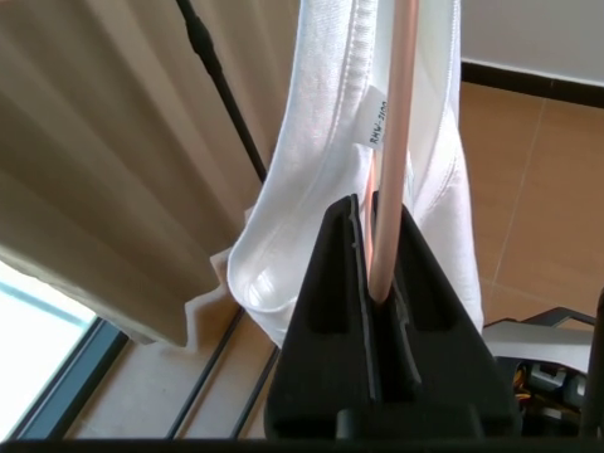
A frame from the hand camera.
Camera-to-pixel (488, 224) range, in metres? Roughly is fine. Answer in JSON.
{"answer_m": 1.3}
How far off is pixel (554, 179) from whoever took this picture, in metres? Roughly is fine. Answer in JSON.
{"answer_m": 1.4}
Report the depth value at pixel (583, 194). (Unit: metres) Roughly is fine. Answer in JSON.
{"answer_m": 1.3}
